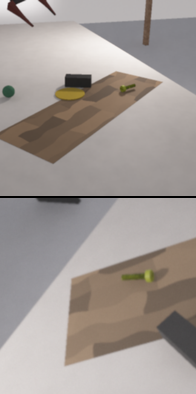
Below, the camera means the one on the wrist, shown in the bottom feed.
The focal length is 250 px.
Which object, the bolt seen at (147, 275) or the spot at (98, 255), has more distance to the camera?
spot at (98, 255)
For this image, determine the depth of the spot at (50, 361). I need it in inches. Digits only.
18.3
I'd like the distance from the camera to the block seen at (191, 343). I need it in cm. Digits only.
31.2
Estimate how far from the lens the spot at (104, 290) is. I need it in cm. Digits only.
50.7
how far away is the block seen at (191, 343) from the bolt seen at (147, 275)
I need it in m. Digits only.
0.171
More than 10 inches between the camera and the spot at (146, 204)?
yes
